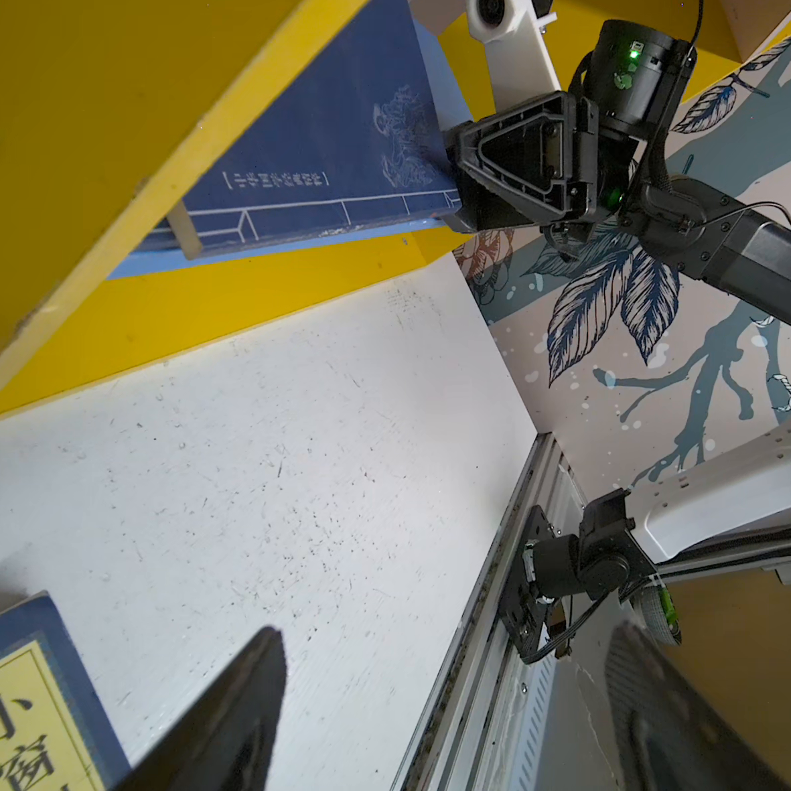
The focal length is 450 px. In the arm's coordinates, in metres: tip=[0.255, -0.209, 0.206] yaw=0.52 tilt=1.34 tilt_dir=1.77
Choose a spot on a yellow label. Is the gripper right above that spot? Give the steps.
Yellow label: pixel (7, 737)
Spot straight below the gripper: (76, 722)
Error right in the image: about -0.019 m
Error up in the image: about -0.005 m
Image right, in the arm's axes = (cos(yaw), sin(yaw)) = (cos(0.52), sin(0.52)) = (0.868, 0.497)
Image up, in the arm's axes = (-sin(yaw), cos(yaw)) = (-0.497, 0.868)
Move = error right * image right + error up * image up = -0.019 * (0.868, 0.497) + (-0.005) * (-0.497, 0.868) = (-0.014, -0.014) m
Goal = tip + move = (0.255, -0.209) + (-0.014, -0.014) = (0.241, -0.223) m
Length of the move = sqrt((-0.014)^2 + (-0.014)^2) = 0.01980 m
Lined up (within 0.02 m)? 0.01980 < 0.02, so yes
